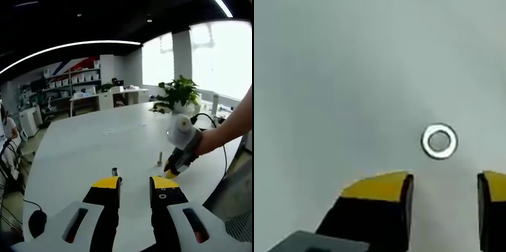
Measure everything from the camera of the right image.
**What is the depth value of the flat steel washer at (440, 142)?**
5.7 in.

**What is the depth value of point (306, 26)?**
7.2 in.

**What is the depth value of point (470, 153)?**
5.5 in.

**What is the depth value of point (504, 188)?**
3.5 in.

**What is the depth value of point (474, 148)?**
5.5 in.

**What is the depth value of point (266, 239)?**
6.1 in.

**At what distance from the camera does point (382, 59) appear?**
6.4 in.

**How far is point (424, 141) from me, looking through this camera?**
5.8 in.

